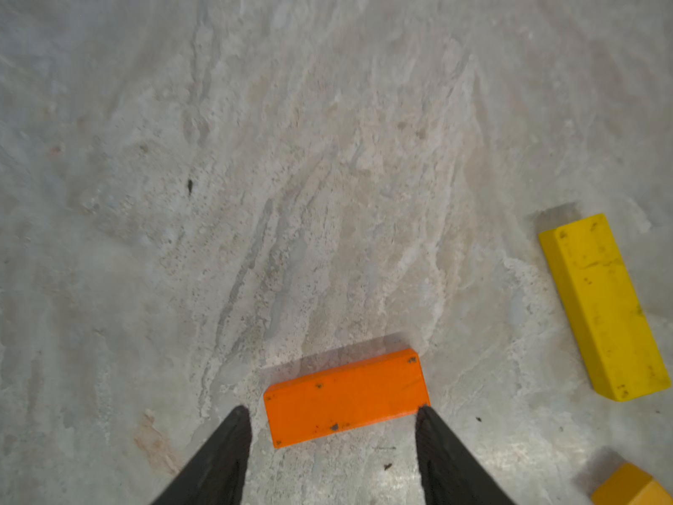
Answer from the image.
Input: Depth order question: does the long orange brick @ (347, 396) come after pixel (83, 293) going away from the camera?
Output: No.
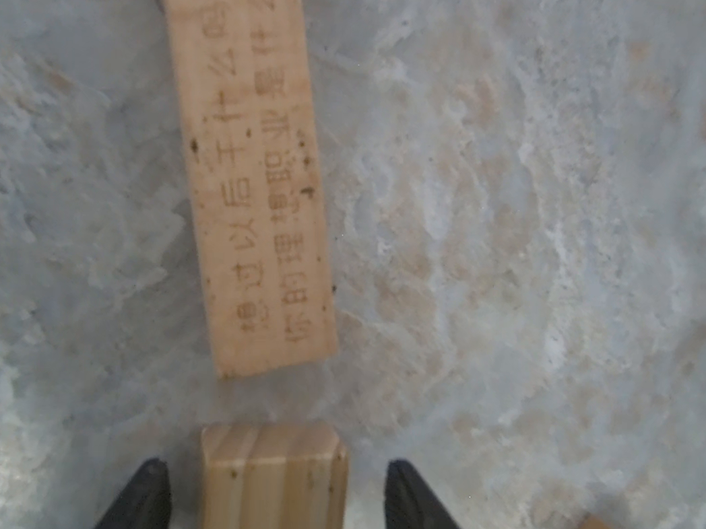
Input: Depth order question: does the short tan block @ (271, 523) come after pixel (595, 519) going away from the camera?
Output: No.
